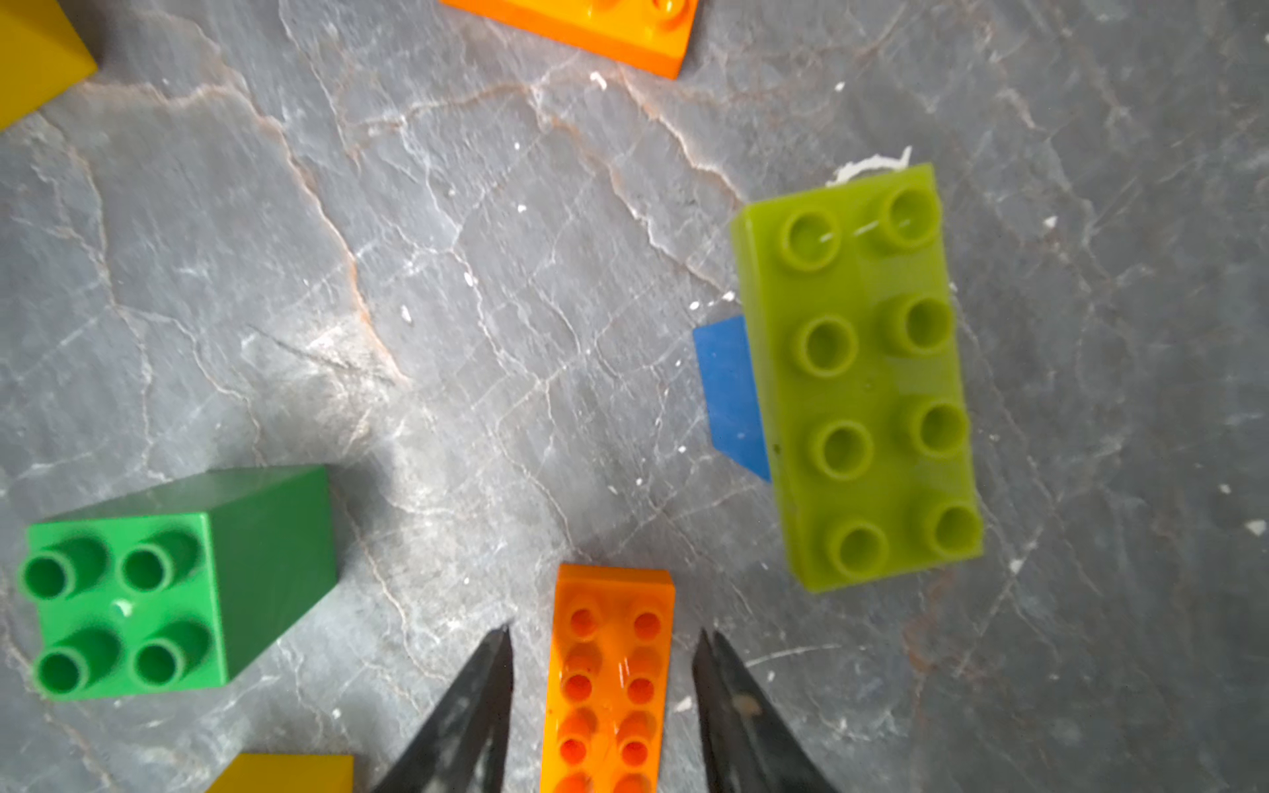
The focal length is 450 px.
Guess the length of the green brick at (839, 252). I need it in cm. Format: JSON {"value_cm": 6}
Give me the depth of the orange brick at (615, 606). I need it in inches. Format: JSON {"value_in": 4}
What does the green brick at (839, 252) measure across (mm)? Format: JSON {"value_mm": 33}
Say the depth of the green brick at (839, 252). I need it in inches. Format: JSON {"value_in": 3}
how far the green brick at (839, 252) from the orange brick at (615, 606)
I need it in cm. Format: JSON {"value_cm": 9}
